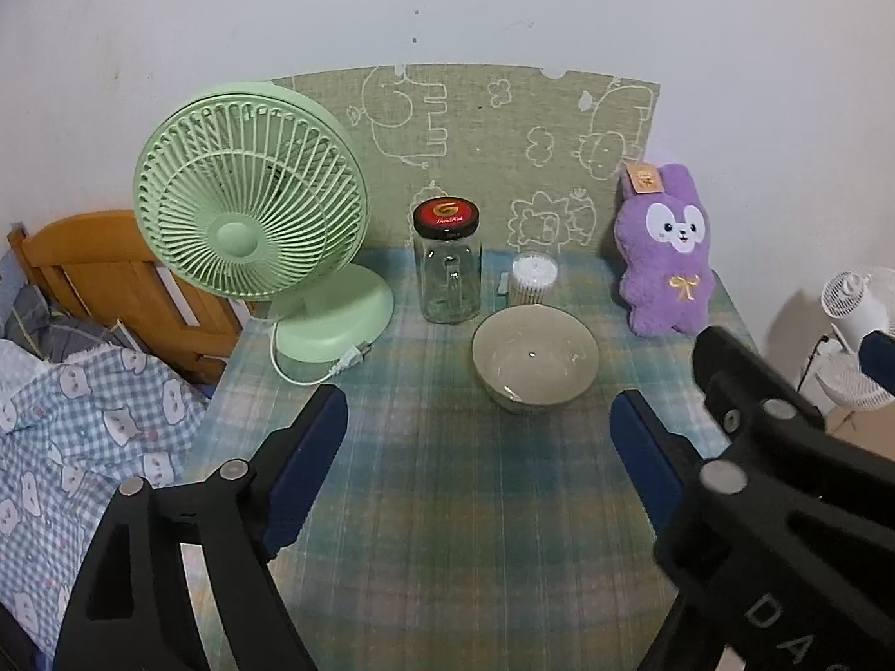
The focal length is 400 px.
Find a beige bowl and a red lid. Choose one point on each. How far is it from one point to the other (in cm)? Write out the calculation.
Beige bowl: at (534, 355), depth ≈ 41.1 cm
Red lid: at (441, 219), depth ≈ 41.3 cm
Gap in the image plane ≈ 17.4 cm
Depth gap = 41.3 - 41.1 = 0.2 cm
Total distance = √(gap in the image plane² + depth gap²) = √(17.4² + 0.2²) = 17.4 cm
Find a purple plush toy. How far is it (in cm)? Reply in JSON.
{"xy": [663, 242], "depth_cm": 44.0}
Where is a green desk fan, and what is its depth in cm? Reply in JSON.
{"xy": [252, 195], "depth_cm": 24.8}
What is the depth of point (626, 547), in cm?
27.8
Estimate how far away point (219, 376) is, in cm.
77.6
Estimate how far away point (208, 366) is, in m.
0.754
